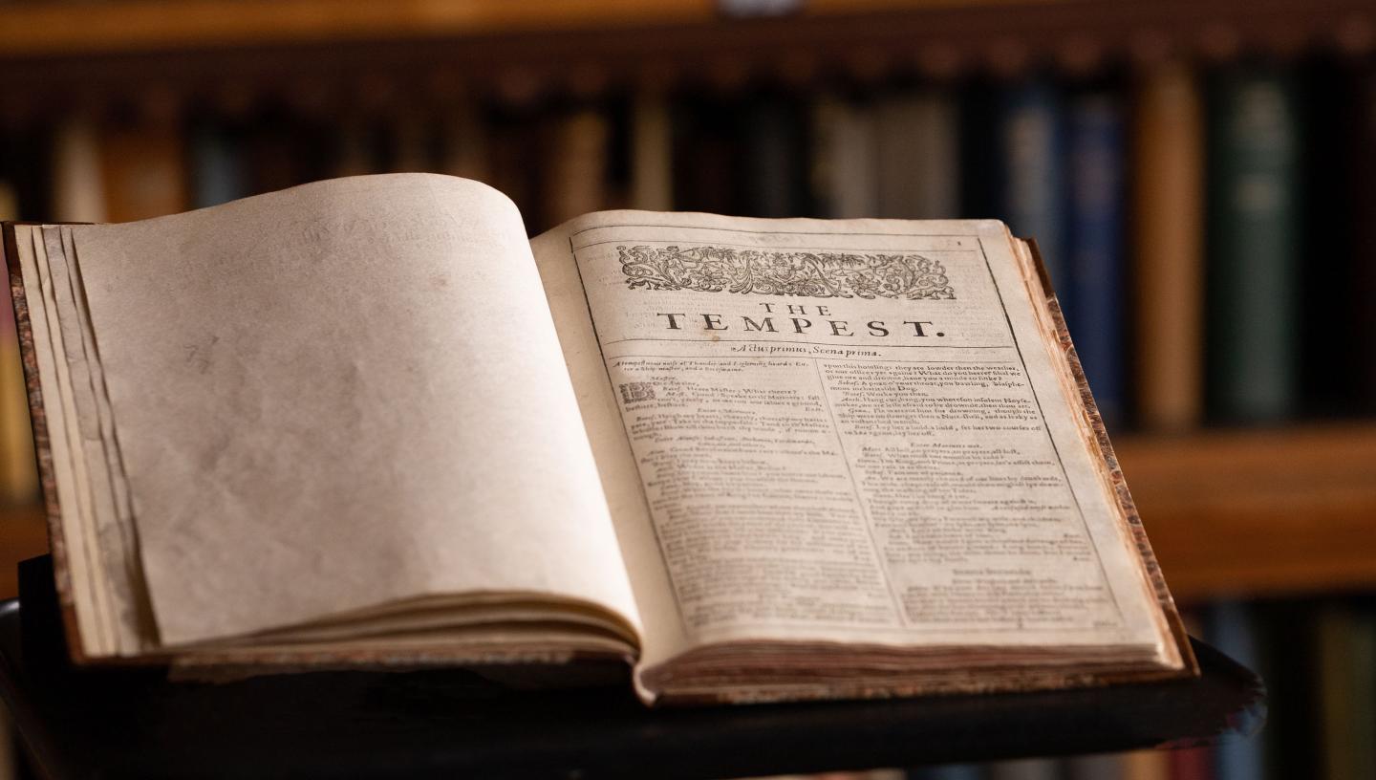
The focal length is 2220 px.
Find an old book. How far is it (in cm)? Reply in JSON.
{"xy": [1256, 245], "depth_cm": 165.1}
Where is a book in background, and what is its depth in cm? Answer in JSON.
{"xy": [1167, 249], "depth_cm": 164.3}
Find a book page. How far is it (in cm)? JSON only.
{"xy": [837, 432], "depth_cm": 96.4}
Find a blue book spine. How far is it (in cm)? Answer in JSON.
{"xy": [1097, 247], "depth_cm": 164.8}
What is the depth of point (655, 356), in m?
0.980
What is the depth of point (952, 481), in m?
0.956
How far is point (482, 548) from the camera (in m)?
0.875
